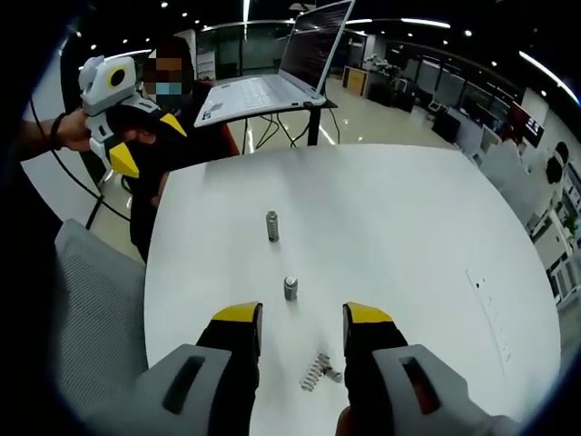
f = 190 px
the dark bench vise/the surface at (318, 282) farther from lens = Not visible.
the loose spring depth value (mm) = 180
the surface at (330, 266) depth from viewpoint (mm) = 274
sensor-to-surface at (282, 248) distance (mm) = 291
